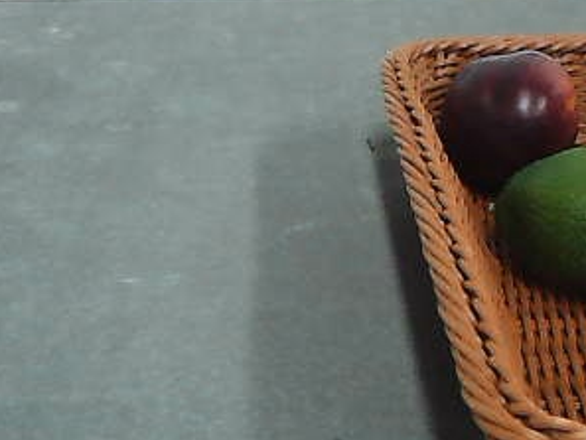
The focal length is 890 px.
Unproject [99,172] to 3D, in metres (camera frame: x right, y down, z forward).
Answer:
(-0.096, -0.023, 0.451)

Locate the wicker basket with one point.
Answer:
(543, 395)

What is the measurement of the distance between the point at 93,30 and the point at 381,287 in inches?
14.34

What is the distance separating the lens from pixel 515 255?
0.340 meters

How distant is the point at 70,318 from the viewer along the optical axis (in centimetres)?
34.6

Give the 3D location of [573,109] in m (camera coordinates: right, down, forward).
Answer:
(0.121, -0.048, 0.386)

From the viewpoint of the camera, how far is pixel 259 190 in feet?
1.422

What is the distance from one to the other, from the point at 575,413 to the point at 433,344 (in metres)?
0.062

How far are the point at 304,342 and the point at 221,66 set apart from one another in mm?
288

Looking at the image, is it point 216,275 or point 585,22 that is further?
point 585,22

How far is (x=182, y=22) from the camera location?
2.147ft

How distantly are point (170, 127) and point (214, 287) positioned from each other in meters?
0.159

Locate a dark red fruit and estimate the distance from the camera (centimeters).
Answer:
[508, 113], 37.7 centimeters

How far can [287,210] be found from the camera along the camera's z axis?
41.6 centimetres

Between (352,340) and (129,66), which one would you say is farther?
(129,66)

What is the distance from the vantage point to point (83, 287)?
0.365m

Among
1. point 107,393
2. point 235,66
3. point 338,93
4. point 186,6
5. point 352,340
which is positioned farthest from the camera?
point 186,6

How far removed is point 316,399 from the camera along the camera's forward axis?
305 millimetres

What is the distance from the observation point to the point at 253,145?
0.477 m
